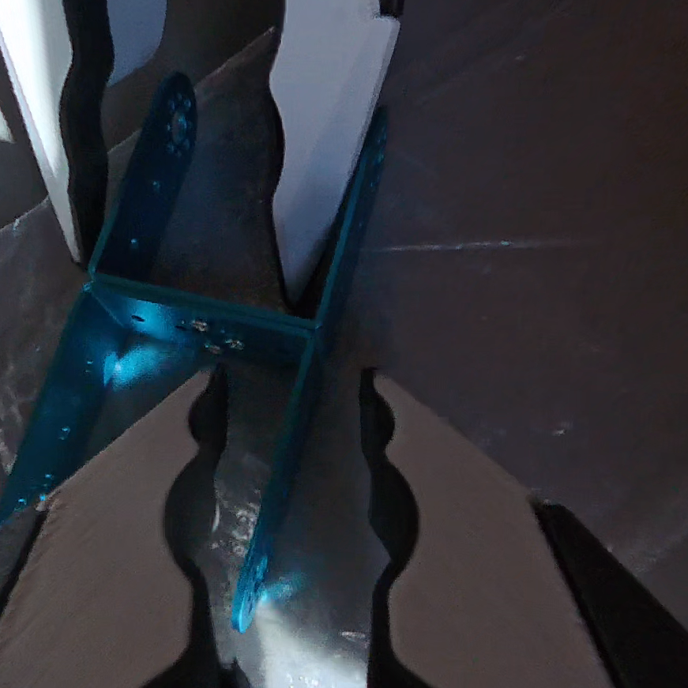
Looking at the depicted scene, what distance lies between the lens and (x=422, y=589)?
77 mm

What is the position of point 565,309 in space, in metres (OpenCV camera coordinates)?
(0.054, -0.006, 0.166)

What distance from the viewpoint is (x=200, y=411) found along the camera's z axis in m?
0.114

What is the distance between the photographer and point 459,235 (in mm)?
175

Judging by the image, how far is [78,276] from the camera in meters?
0.174

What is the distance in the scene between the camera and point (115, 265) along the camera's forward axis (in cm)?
15.7

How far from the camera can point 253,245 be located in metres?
0.175

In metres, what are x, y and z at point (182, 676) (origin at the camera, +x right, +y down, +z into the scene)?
(-0.018, 0.037, 0.063)

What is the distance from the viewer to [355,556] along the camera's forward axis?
0.143 metres

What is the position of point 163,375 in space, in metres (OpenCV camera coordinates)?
(-0.047, 0.010, 0.161)

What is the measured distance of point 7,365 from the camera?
0.164 meters

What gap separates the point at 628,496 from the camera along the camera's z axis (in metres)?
0.148
